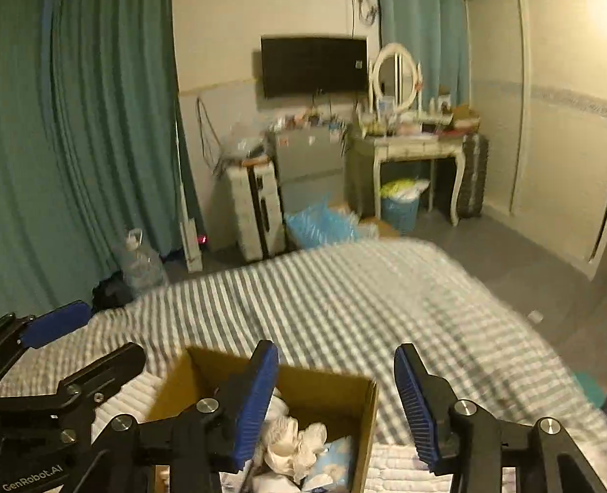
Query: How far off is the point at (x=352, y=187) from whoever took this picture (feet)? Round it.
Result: Looking through the camera, the point at (x=352, y=187) is about 7 feet away.
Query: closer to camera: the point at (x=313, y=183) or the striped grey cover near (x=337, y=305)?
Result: Of the two, the point at (x=313, y=183) and the striped grey cover near (x=337, y=305), the one nearest the camera is the striped grey cover near (x=337, y=305).
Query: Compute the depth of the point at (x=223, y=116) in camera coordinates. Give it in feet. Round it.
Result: The estimated depth of the point at (x=223, y=116) from the camera is 6 feet.
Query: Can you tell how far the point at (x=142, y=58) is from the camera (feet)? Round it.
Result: The point at (x=142, y=58) has a depth from the camera of 5 feet.
